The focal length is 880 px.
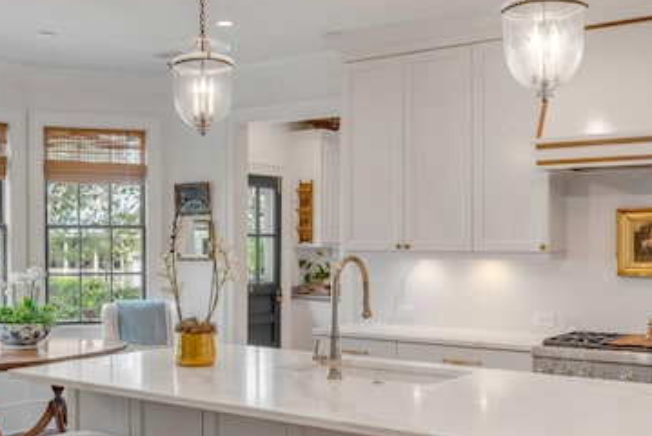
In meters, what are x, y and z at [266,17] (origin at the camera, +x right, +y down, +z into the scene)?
(-0.34, -1.12, 4.89)

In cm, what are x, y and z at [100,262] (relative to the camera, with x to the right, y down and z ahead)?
(-172, 34, 657)

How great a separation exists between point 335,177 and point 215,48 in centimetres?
458

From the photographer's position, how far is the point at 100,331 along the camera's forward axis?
21.2ft

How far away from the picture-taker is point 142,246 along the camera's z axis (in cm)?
670

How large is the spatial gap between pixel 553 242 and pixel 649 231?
0.47 metres

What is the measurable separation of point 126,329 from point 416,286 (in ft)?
6.67

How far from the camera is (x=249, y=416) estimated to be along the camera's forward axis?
2.88 meters

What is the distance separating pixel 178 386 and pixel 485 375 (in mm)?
1155

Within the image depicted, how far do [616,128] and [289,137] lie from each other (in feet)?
13.3

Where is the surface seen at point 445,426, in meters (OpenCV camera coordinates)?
(0.33, 0.58, 2.47)

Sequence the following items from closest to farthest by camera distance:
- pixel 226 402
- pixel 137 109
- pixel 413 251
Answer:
pixel 226 402 → pixel 413 251 → pixel 137 109

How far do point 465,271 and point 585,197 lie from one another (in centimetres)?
83

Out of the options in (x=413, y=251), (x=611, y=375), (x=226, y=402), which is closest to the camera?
(x=226, y=402)

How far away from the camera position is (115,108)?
654cm

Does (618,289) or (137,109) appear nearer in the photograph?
(618,289)

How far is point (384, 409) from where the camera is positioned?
270 centimetres

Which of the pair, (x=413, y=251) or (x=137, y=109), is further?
(x=137, y=109)

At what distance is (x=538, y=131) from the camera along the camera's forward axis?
15.1 feet

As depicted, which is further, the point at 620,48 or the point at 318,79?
the point at 318,79

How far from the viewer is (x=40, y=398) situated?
6.24m

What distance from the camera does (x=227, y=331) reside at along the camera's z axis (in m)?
6.33

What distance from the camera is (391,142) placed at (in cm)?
525
